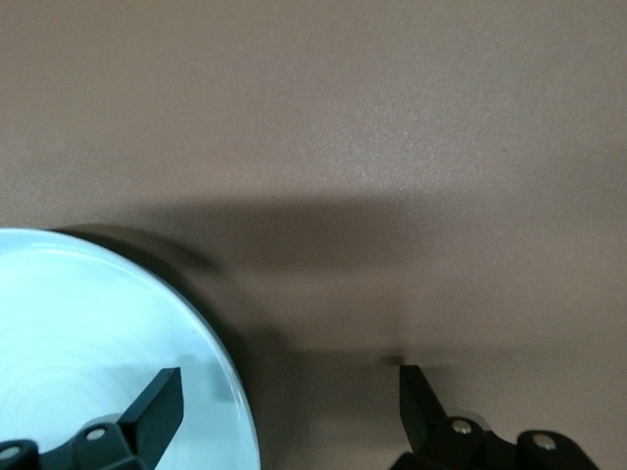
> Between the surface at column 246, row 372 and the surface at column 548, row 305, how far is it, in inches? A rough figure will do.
5 inches
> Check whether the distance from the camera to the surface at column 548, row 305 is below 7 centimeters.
no
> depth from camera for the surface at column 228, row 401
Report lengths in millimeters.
158 millimeters
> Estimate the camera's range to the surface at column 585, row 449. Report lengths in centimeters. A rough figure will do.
15 centimeters
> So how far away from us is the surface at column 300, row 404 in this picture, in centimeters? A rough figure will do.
16 centimeters
